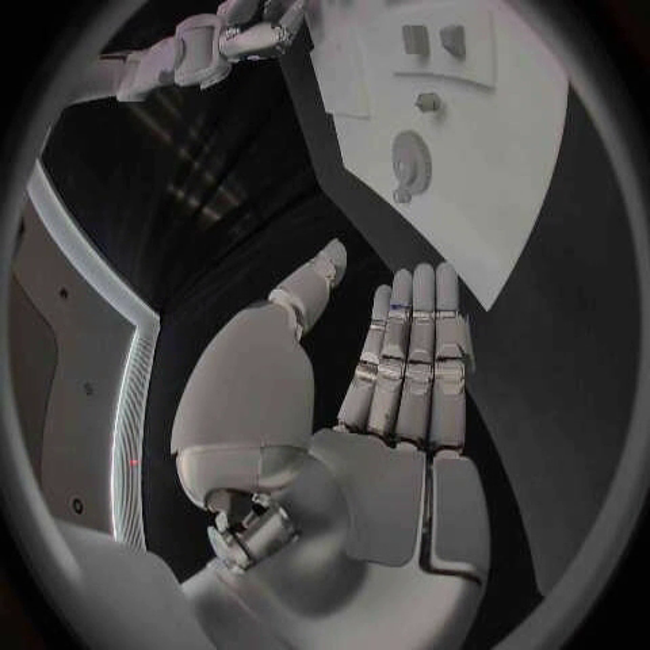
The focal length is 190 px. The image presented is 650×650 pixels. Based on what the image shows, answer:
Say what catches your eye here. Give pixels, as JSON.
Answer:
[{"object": "board", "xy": [542, 163]}]

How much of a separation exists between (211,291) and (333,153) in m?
1.373

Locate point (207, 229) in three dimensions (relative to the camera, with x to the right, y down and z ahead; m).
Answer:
(-1.059, -0.664, 1.354)

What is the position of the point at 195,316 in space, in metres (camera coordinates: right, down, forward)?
(-1.092, -0.049, 1.301)

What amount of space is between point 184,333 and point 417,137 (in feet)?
5.572

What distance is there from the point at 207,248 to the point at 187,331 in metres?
0.650

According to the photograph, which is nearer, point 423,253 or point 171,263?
point 423,253

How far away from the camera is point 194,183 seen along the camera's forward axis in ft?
3.362

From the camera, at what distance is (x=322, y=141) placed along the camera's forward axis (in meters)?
0.467

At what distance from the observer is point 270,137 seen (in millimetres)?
1052

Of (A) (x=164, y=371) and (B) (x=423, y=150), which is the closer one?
(B) (x=423, y=150)

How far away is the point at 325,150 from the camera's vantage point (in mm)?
489

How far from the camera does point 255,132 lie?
945 millimetres

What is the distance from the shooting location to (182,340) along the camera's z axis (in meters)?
1.225

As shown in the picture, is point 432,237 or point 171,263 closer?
point 432,237

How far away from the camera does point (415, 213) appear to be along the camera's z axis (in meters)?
0.234

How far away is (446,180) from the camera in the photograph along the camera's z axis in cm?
14.8

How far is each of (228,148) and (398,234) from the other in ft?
4.468
